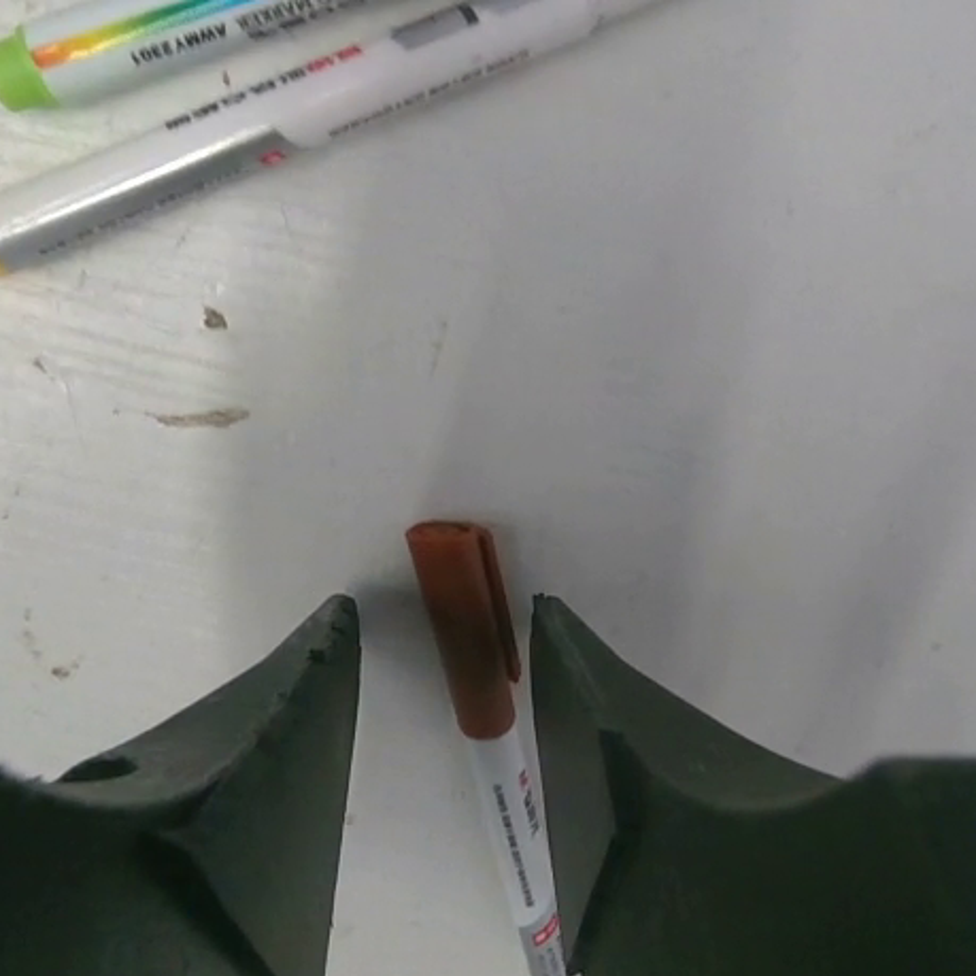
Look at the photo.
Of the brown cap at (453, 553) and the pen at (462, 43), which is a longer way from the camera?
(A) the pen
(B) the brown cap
B
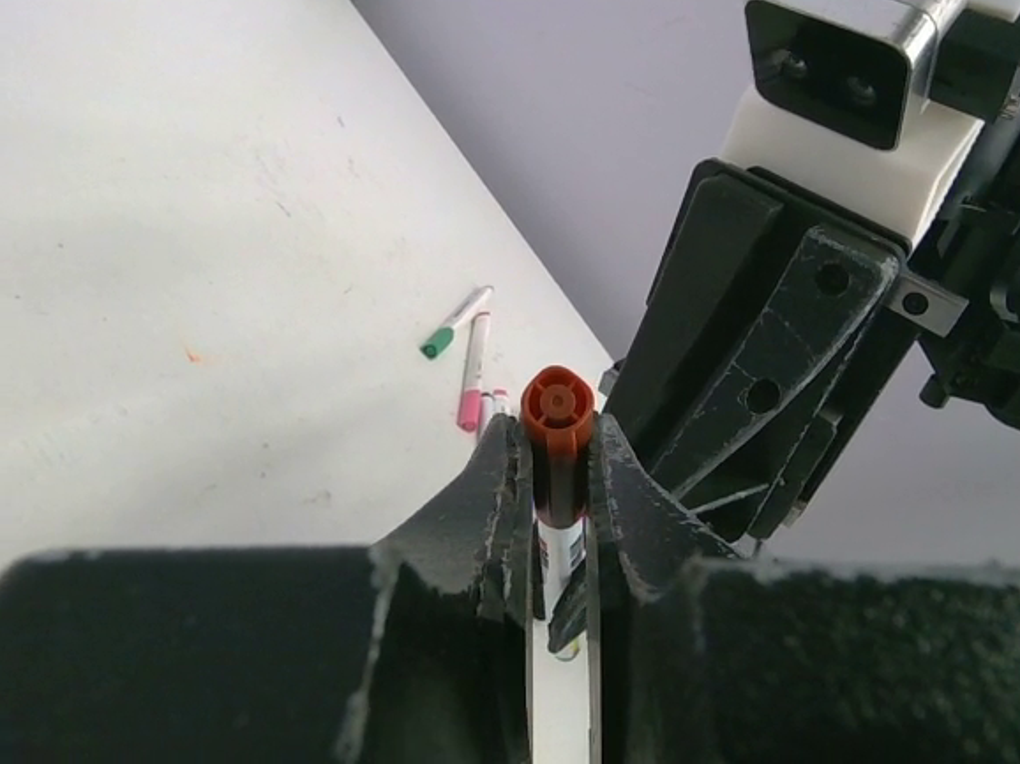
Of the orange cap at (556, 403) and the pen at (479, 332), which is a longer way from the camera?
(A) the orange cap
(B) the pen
B
